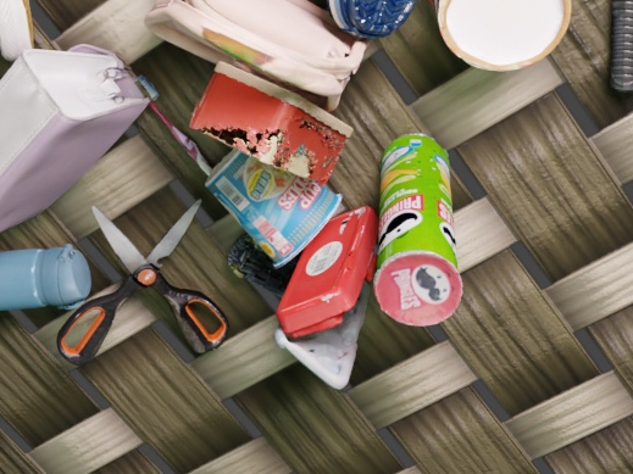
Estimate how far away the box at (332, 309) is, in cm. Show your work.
Edges: (368, 205), (330, 387)
Physical size parallel to the image plane ≈ 17.7 cm
Size in pixels = √((368 - 330)² + (387 - 205)²) = 186 px
Focal length ≈ 1120 px
Depth = focal length · physical size / size in pixels = 1120 · 17.7 / 186 = 106.6 cm
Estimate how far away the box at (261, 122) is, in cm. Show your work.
Edges: (204, 91), (339, 157)
Physical size parallel to the image plane ≈ 13.1 cm
Size in pixels = √((339 - 204)² + (157 - 91)²) = 150 px
Depth = focal length · physical size / size in pixels = 1120 · 13.1 / 150 = 97.8 cm
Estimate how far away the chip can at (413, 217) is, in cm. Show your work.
Edges: (403, 135), (423, 326)
Physical size parallel to the image plane ≈ 17.3 cm
Size in pixels = √((423 - 403)² + (326 - 135)²) = 192 px
Depth = focal length · physical size / size in pixels = 1120 · 17.3 / 192 = 100.9 cm
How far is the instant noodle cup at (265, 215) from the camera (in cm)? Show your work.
Edges: (228, 153), (315, 236)
Physical size parallel to the image plane ≈ 11.8 cm
Size in pixels = √((315 - 228)² + (236 - 153)²) = 120 px
Depth = focal length · physical size / size in pixels = 1120 · 11.8 / 120 = 110.1 cm
